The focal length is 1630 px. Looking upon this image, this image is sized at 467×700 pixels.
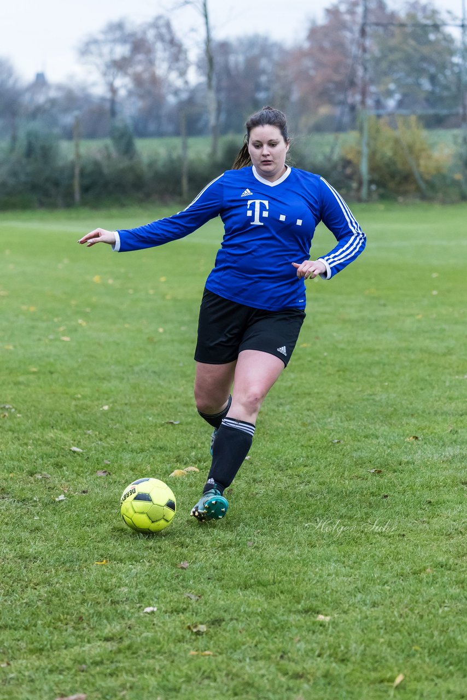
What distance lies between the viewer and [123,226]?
57625 mm

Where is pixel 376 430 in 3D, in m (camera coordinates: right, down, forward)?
(1.15, 0.65, 13.19)

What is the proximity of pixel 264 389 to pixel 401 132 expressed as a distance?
68.9m

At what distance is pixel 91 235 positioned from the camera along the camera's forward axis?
9.92m

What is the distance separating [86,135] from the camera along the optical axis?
259 ft

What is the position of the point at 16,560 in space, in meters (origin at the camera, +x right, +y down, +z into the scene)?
(-1.09, 1.06, 8.20)

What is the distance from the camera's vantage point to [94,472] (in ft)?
36.8

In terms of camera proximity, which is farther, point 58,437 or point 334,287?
point 334,287

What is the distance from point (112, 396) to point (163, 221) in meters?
5.55

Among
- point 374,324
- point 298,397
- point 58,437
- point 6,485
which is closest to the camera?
point 6,485

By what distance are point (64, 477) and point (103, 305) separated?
16.0m

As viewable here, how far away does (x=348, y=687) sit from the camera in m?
5.87

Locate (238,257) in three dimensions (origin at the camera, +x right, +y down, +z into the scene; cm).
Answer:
(3, -55, 970)

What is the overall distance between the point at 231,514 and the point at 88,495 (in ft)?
3.63

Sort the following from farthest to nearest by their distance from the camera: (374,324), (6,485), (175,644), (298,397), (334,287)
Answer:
(334,287) → (374,324) → (298,397) → (6,485) → (175,644)

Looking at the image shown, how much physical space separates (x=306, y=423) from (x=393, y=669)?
301 inches

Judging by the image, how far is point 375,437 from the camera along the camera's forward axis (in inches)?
505

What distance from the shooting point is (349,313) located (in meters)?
25.0

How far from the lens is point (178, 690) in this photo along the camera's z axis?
5.85m

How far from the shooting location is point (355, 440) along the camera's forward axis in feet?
41.6

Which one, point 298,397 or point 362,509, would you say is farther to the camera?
point 298,397

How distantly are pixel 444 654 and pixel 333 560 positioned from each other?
6.07 feet

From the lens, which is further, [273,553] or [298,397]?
[298,397]
